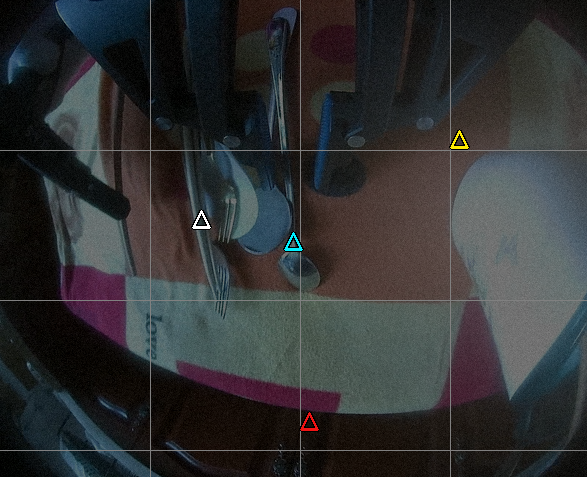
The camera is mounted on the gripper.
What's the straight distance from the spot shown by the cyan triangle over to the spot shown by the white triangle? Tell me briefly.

Just about 0.064 m.

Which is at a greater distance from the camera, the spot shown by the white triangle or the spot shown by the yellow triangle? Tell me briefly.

Looks like the spot shown by the white triangle.

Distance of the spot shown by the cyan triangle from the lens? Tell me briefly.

It's about 0.149 m away.

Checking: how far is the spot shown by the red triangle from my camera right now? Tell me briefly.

The depth is 0.422 m.

